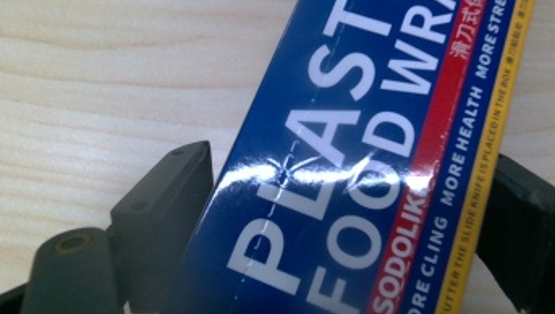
Quick one: depth of the spot at pixel <272, 68>?

7.4 centimeters

How far off is the spot at pixel <411, 250> from whoever took this picture?

6.4 centimeters

Checking: how far is the spot at pixel <246, 33> from my camera right now?

13.4 centimeters

